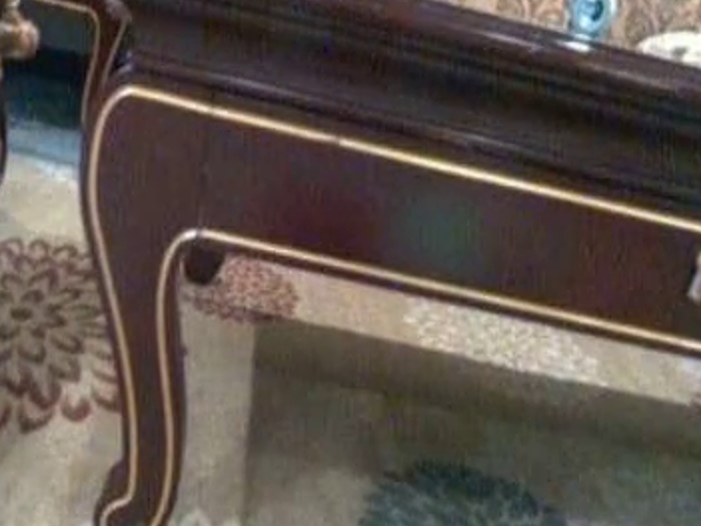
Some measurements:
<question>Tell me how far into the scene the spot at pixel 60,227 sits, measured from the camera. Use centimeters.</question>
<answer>About 141.8 cm from the camera.</answer>
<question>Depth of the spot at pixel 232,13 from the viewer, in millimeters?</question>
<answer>I'd say 577 mm.</answer>
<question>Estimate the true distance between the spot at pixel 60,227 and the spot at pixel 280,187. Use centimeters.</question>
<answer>I'd say 97.5 cm.</answer>
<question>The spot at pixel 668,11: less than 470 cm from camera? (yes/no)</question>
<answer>Yes.</answer>
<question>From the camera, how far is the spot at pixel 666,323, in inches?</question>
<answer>It's about 28.9 in away.</answer>
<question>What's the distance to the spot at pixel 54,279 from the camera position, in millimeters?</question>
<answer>1221 mm or so.</answer>
